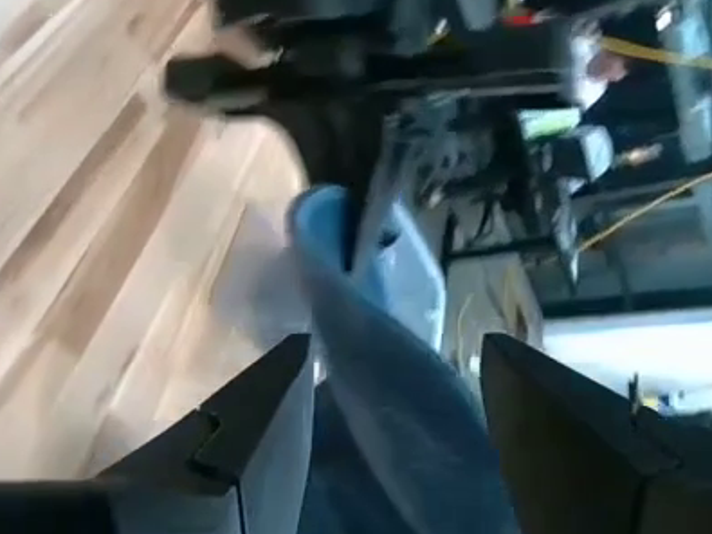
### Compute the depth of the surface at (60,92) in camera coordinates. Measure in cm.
Close to 45.5 centimeters.

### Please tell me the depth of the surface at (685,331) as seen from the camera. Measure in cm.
Close to 530.2 centimeters.

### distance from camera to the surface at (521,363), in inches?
Close to 3.5 inches.

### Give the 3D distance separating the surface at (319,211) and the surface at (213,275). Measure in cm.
Straight line: 38.4 centimeters.

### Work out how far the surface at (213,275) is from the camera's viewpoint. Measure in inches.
I'd estimate 23.3 inches.

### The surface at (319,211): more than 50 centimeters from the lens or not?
no

